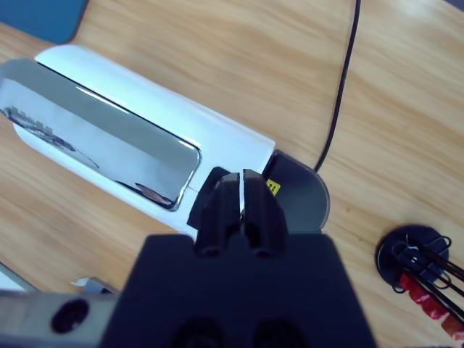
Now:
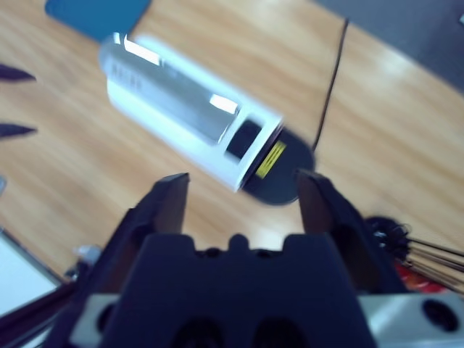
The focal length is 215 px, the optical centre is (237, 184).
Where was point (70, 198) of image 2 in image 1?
[55, 227]
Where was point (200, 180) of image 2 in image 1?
hidden
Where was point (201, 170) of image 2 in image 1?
hidden
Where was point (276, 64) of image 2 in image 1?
[270, 34]
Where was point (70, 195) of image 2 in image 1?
[54, 224]
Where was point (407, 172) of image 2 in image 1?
[451, 165]
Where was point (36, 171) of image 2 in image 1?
[16, 201]
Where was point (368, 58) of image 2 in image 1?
[397, 11]
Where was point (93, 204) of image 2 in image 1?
[79, 233]
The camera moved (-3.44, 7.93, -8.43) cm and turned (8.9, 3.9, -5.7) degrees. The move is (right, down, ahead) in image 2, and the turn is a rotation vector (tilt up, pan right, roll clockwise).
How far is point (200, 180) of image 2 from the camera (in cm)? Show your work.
Same point in image 1: hidden, so can't triangulate
Estimated depth ≈ 45.0 cm
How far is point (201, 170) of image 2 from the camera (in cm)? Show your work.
Same point in image 1: hidden, so can't triangulate
Estimated depth ≈ 45.1 cm
